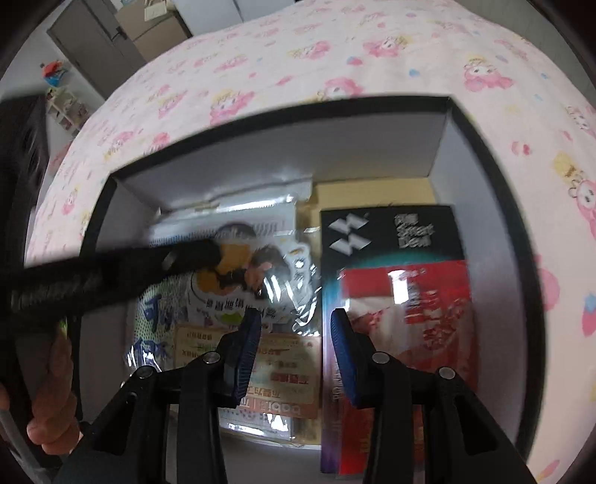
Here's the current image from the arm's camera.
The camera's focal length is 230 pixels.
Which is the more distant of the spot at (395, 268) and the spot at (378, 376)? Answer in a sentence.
Of the spot at (395, 268) and the spot at (378, 376), the more distant from the viewpoint is the spot at (395, 268).
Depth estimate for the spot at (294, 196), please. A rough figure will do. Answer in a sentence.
Measured from the camera, the spot at (294, 196) is 18cm away.
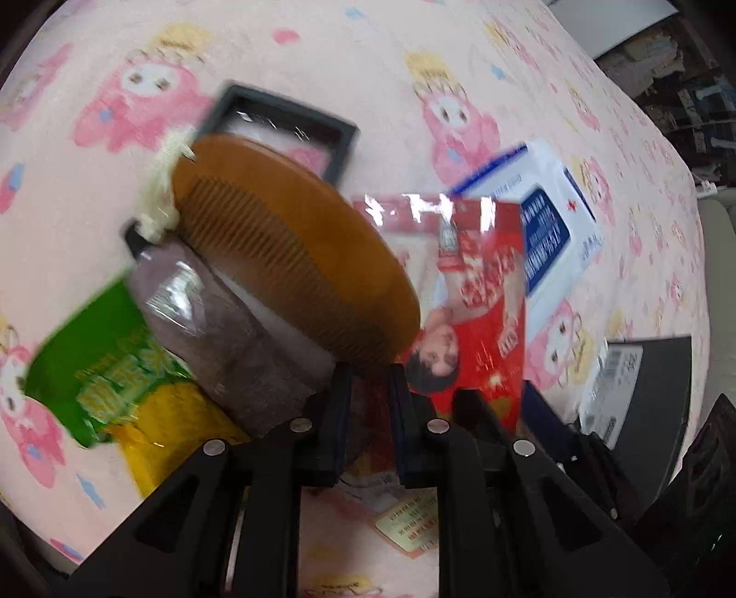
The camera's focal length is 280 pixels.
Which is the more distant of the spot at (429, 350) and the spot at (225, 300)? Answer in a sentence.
Of the spot at (429, 350) and the spot at (225, 300), the more distant from the viewpoint is the spot at (429, 350).
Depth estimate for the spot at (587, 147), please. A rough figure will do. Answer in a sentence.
Measured from the camera, the spot at (587, 147) is 22cm away.
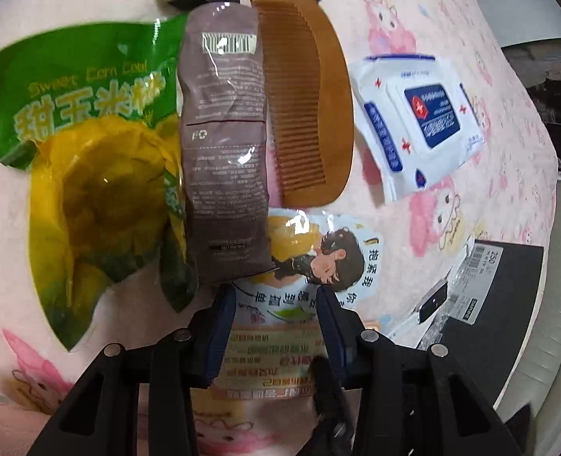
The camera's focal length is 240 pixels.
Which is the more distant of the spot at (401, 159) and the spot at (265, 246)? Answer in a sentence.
Of the spot at (401, 159) and the spot at (265, 246), the more distant from the viewpoint is the spot at (401, 159).
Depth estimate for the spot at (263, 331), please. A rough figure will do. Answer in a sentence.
Measured from the camera, the spot at (263, 331) is 12cm away.
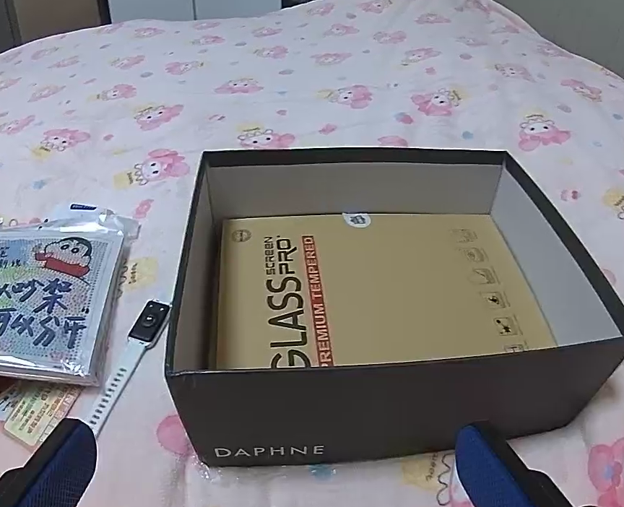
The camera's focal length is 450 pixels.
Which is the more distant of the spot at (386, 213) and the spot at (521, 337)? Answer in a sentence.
Of the spot at (386, 213) and the spot at (521, 337), the more distant from the viewpoint is the spot at (386, 213).
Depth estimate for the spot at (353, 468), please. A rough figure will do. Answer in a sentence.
Measured from the camera, the spot at (353, 468) is 28cm away.
